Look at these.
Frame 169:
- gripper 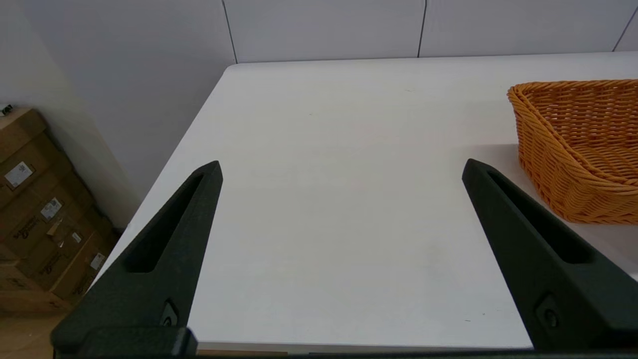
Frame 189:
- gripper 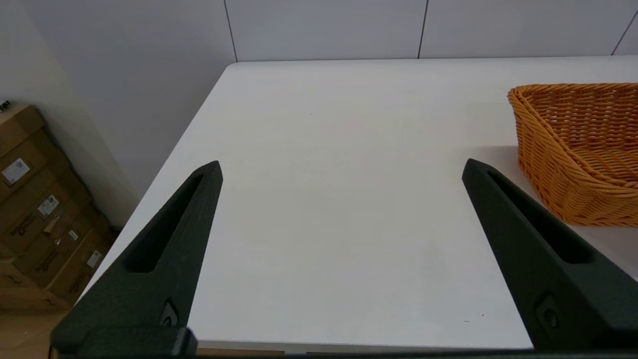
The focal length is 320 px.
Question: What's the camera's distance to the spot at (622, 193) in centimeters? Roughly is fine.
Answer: around 29 cm

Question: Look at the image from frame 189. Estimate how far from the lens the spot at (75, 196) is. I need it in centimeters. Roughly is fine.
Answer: around 102 cm

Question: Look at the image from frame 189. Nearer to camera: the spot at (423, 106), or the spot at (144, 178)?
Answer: the spot at (423, 106)

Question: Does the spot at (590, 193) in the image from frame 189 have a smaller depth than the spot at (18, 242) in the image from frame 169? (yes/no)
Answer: yes

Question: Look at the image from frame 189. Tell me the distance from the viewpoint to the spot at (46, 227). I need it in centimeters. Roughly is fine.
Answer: around 92 cm

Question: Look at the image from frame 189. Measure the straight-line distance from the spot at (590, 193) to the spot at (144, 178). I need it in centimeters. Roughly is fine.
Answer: around 103 cm

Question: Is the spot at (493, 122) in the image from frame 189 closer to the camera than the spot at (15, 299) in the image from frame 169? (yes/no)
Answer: yes

